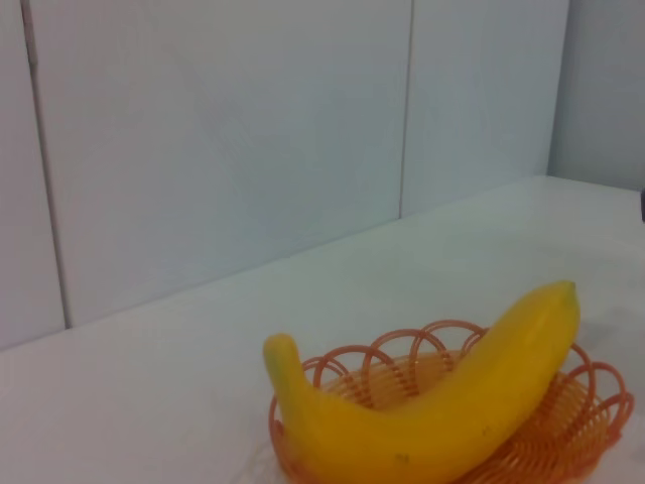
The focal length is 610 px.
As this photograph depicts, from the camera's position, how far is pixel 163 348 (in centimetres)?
41.6

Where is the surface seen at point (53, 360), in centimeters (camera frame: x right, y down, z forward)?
(-16.9, 7.5, 40.1)

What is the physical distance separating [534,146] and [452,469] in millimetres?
716

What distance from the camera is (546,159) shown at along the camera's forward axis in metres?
0.929

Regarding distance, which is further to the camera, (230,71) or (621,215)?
(621,215)

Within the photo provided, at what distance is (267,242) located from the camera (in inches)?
21.80

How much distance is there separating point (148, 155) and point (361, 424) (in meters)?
0.280

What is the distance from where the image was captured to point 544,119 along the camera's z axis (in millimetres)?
892

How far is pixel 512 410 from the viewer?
283mm

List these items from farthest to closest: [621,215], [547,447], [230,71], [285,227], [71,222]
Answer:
[621,215] > [285,227] > [230,71] > [71,222] > [547,447]

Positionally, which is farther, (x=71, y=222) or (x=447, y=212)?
(x=447, y=212)

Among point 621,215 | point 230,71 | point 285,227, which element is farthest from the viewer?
point 621,215

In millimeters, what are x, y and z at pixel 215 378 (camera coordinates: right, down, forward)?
(-62, 83, 381)

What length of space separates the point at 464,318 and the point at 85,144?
296 millimetres

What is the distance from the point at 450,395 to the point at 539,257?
13.54 inches

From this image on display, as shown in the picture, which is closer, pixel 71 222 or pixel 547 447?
pixel 547 447

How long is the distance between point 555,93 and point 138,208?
681 mm

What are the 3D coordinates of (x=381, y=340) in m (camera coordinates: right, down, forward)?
(0.034, 0.050, 0.322)

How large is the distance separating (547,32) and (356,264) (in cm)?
49.5

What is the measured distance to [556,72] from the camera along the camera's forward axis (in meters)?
0.884

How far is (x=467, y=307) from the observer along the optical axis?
1.571ft

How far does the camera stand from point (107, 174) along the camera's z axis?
42.9 centimetres

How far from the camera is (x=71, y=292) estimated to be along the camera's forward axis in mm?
433
